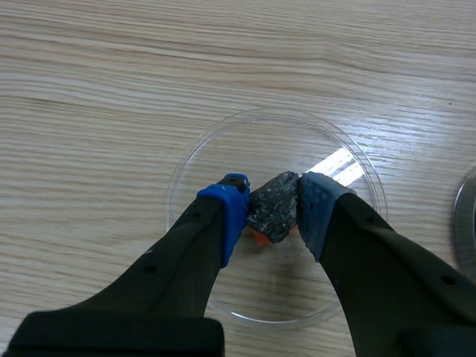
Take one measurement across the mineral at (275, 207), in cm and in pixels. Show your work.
Actual span ≈ 2.3 cm
Edge pixels: (248, 206), (296, 209)
Span in the image = sqrt((296 - 248)^2 + (209 - 206)^2) = 48 px
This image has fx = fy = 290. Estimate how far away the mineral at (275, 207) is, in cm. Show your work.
Depth = focal length * actual span / span in the image = 290 * 2.3 / 48 = 13.9 cm
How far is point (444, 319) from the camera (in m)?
0.064
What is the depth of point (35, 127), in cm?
14.6
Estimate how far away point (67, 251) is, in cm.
13.2
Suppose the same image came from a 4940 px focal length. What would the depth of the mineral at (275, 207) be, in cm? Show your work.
Depth = focal length * actual span / span in the image = 4940 * 2.3 / 48 = 236.7 cm
